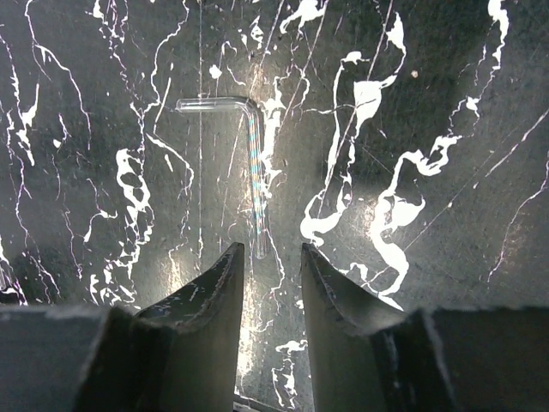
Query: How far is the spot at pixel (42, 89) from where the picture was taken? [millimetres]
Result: The camera is 217 millimetres from the spot at pixel (42, 89).
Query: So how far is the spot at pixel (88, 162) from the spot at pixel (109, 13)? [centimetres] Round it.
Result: About 10 centimetres, straight-line.
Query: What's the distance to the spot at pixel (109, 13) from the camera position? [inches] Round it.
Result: It's about 7 inches away.
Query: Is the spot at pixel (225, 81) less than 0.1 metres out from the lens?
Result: no
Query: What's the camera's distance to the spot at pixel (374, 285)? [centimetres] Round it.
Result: Depth: 20 centimetres.
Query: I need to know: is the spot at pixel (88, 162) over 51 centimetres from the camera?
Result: no
